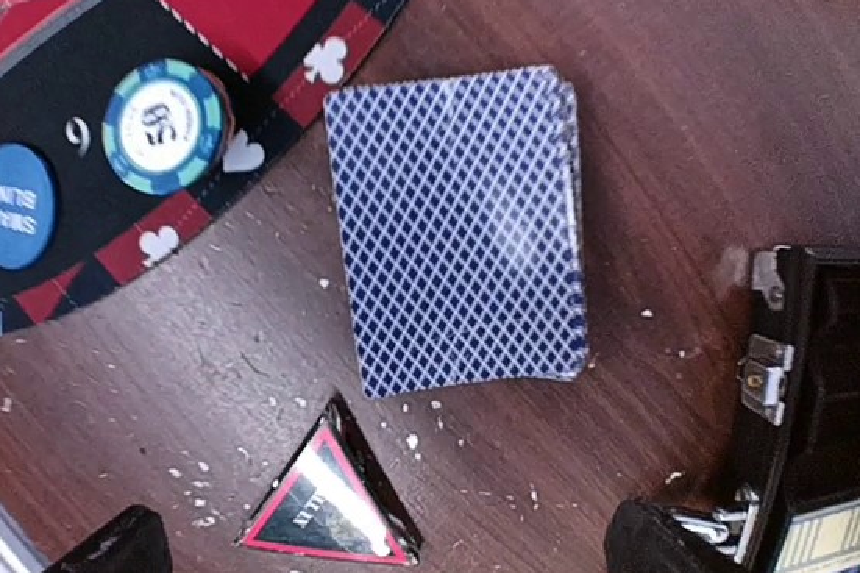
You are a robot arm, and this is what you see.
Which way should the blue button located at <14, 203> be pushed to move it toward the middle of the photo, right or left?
right

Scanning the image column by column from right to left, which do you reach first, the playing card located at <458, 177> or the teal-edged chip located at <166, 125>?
the playing card

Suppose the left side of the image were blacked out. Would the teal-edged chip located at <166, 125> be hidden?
yes

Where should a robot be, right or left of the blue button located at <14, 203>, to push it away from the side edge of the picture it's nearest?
left

